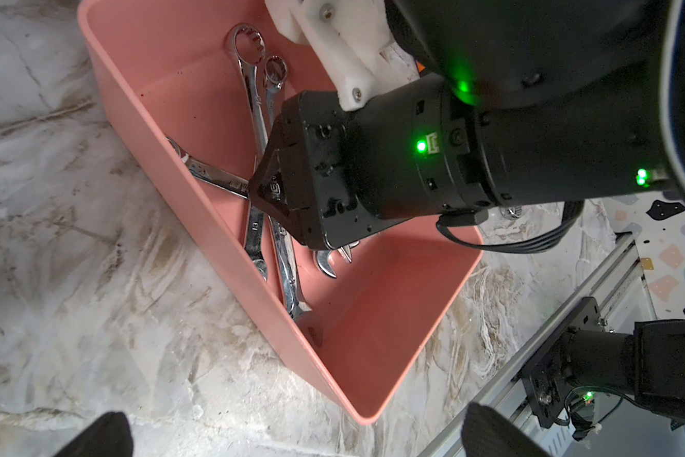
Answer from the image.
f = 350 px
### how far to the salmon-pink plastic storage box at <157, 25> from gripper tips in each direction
Left 2.9 in; up 3.8 in; forward 5.7 in.

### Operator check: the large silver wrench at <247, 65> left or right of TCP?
Left.

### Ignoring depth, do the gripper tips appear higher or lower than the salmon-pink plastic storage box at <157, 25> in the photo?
Lower.

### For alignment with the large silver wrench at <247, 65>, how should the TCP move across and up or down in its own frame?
Left 1.5 in; up 2.9 in.

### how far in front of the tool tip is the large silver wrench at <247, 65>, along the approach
8.4 in.

